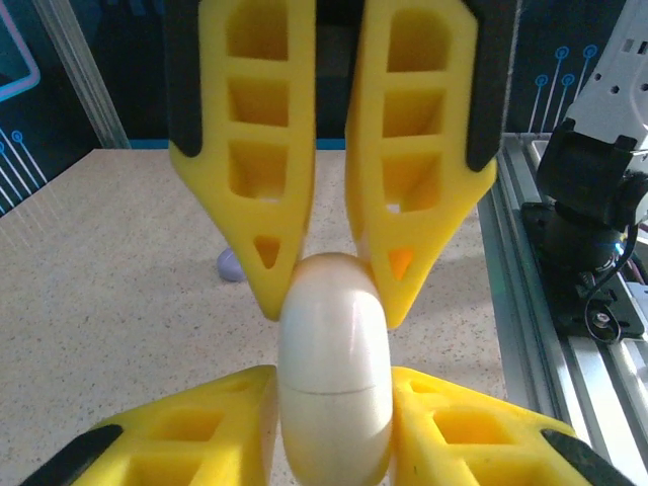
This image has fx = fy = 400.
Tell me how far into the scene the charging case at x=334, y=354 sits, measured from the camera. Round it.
About 6 cm from the camera.
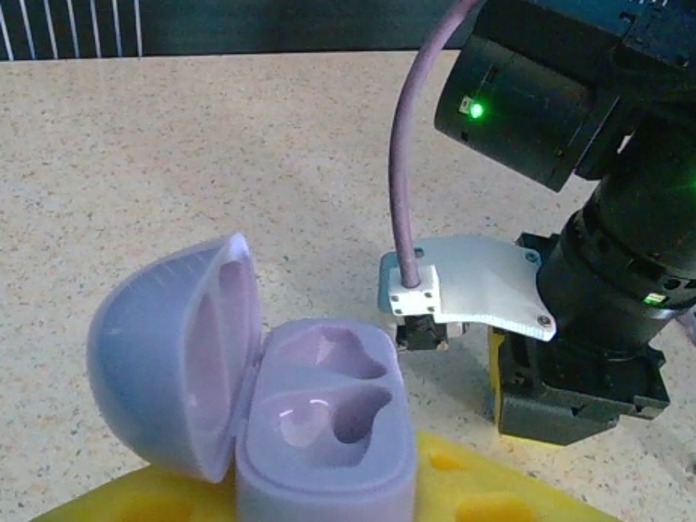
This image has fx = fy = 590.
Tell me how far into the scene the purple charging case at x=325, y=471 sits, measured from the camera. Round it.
About 6 cm from the camera.
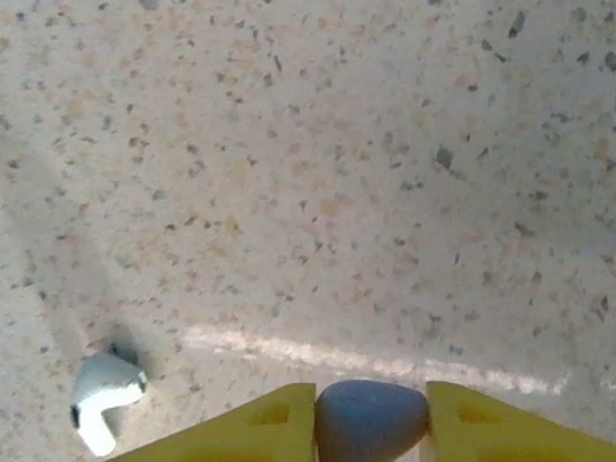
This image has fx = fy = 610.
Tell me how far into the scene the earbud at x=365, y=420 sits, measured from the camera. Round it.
About 8 cm from the camera.
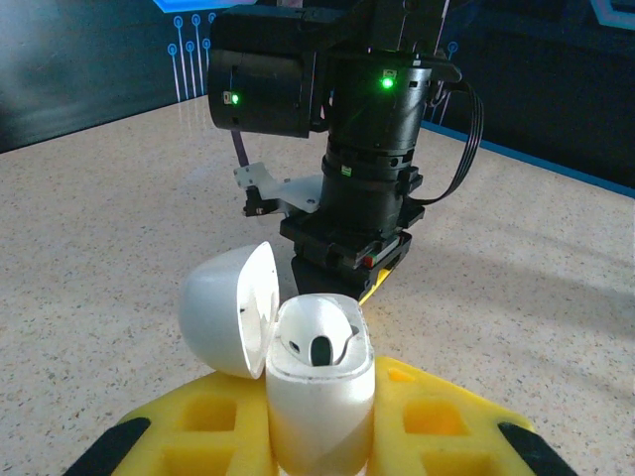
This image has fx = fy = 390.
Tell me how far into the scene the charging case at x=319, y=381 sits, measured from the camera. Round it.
About 6 cm from the camera.
